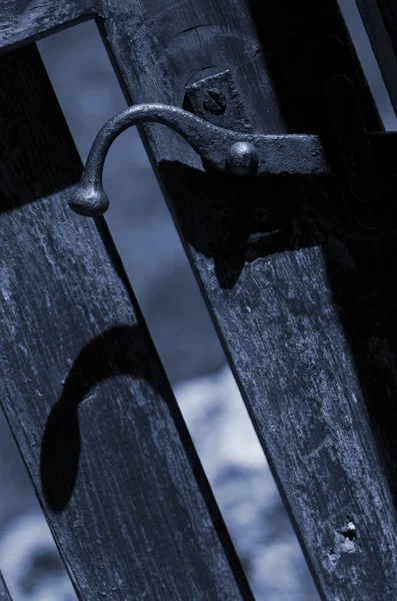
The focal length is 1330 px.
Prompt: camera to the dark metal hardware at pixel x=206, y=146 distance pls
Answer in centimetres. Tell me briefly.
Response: Along the camera's viewing axis, the dark metal hardware at pixel x=206, y=146 is 69.0 cm out.

